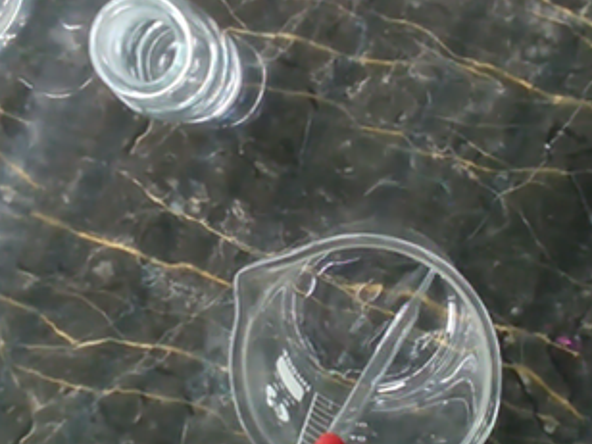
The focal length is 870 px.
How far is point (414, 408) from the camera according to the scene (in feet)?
1.202

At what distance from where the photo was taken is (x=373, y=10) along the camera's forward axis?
0.365 meters

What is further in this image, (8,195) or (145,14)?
(8,195)

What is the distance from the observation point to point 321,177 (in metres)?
0.372

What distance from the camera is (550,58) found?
358mm

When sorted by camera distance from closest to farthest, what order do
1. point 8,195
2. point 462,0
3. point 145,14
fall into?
point 145,14 → point 462,0 → point 8,195

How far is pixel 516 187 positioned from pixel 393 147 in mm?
54

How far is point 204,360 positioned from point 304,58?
0.139m

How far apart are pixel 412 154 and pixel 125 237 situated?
130mm

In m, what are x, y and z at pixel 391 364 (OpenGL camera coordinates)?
(0.041, -0.062, -0.373)

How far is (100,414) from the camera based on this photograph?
39.1cm

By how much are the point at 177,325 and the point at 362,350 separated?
0.082m

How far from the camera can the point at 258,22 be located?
37.1 centimetres

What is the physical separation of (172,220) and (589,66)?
0.188m

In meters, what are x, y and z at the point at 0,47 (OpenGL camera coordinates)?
(-0.127, 0.076, -0.383)

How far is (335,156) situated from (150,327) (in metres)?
0.111

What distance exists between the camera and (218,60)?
0.335m

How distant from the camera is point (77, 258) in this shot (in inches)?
15.24

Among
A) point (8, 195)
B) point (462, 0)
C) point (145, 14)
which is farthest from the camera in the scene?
point (8, 195)

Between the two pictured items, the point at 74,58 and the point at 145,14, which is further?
the point at 74,58

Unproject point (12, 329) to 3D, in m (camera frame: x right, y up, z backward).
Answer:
(-0.127, -0.048, -0.393)

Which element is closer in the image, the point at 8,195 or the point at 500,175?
the point at 500,175

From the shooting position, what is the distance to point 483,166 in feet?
1.194
